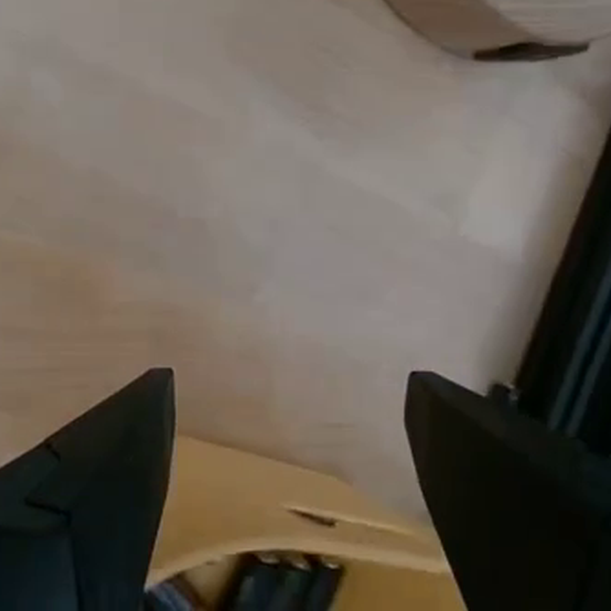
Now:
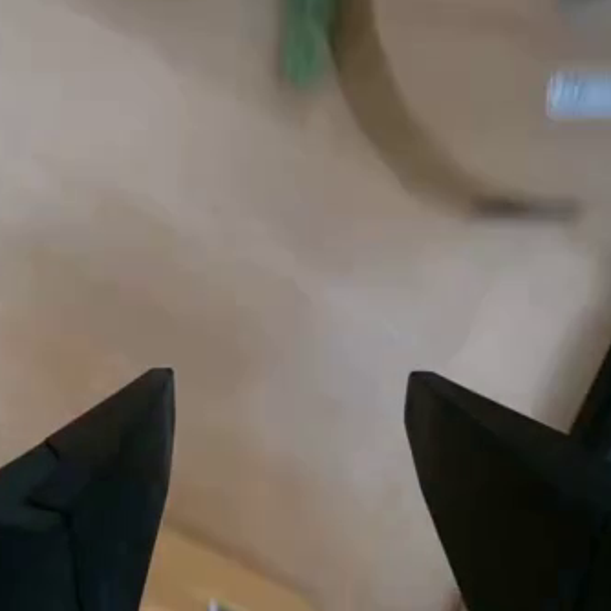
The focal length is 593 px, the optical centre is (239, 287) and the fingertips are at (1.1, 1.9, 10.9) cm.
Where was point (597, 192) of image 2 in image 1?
[605, 27]
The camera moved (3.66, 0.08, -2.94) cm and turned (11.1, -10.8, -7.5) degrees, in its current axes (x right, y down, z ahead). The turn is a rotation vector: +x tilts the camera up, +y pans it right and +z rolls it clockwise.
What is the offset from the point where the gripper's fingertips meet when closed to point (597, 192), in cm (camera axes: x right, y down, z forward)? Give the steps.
Match in image 1: (605, 27)
Lens distortion: small
Corrected for the turn = (605, 27) rotated by (-11.1, 10.8, 7.5) degrees = (780, 187)
Disparity in x = 780 - 597 = 183 px
Pixels from centre = 780 - 239 = 541 px
Depth = (focal length · move right - pixels from centre · move ahead) / disparity = (593 · 3.66 - 541 · (-2.94)) / 183 = (2170.38 - (-1590.54)) / 183 = 3760.92 / 183 = 20.6 cm
Right of the camera = (x - centre x) · depth / focal length = (597 - 239) · 20.6 / 593 = 12.4 cm
Down from the camera = (y - centre y) · depth / focal length = (192 - 287) · 20.6 / 593 = -3.3 cm
From the fingertips = (right, down, depth) - fingertips = (12.4, -3.3, 20.6) - (1.1, 1.9, 10.9) = (11.3, -5.2, 9.7) cm
Between the fingers? no
